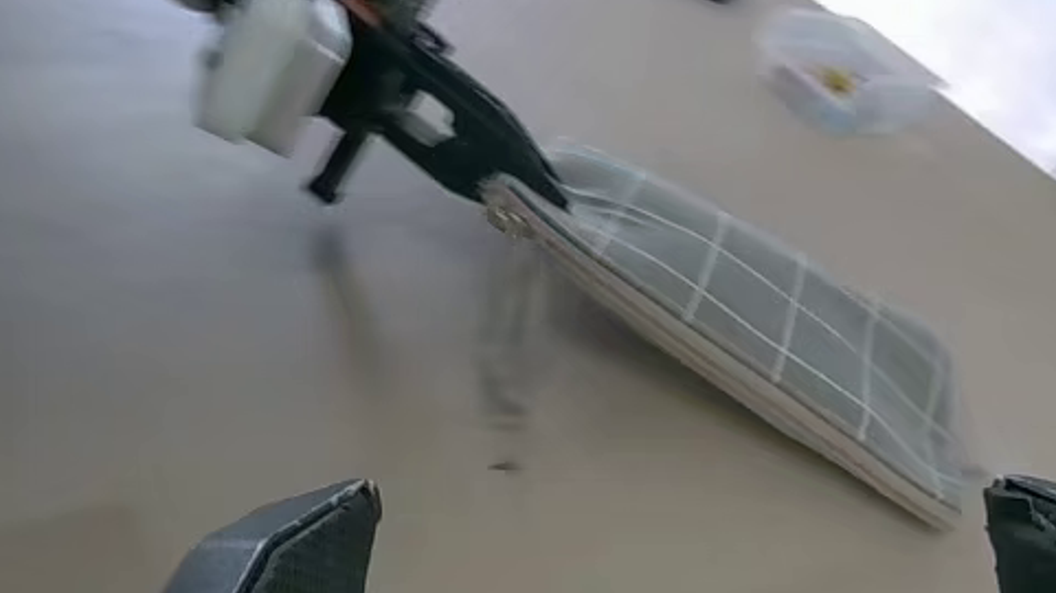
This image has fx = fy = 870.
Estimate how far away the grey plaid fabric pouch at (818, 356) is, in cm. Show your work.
Real size ~ 20.2 cm
Endpoints: (569, 199), (963, 448)
Size in the image = sqrt((963 - 569)**2 + (448 - 199)**2) = 466 px
Depth = focal length * real size / size in the image = 870 * 20.2 / 466 = 37.7 cm
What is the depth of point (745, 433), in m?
0.341
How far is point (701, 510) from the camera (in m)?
0.304
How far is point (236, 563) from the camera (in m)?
0.073
